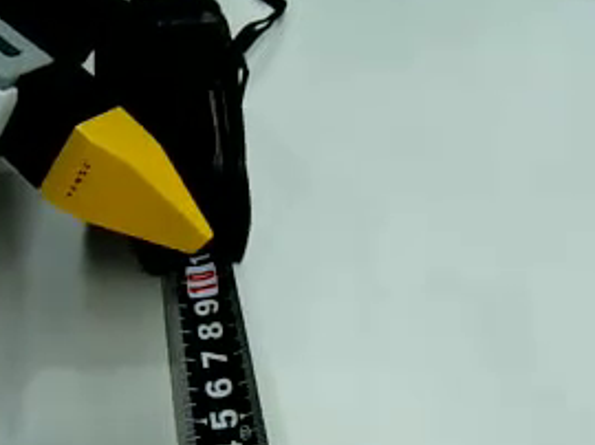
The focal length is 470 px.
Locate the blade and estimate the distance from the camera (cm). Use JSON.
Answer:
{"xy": [217, 413], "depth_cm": 11.8}

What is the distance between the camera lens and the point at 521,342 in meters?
0.150

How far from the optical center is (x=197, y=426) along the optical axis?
115 mm

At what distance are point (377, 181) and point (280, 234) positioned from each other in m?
0.049

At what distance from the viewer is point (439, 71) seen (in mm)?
250

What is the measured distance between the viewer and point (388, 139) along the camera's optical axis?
20.9cm

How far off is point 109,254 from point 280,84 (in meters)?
0.123

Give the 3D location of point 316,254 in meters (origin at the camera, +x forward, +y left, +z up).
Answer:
(0.170, -0.007, -0.012)

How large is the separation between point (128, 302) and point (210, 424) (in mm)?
60

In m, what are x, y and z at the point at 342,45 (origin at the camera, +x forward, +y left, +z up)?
(0.262, -0.027, 0.106)

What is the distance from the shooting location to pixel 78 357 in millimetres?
141

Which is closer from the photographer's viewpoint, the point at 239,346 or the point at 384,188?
the point at 239,346

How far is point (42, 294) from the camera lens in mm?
157

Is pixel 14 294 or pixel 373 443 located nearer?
pixel 373 443

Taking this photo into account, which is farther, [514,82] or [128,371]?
[514,82]

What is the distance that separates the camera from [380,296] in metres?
0.160

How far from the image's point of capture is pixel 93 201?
0.123 metres

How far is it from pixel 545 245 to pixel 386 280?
75 millimetres
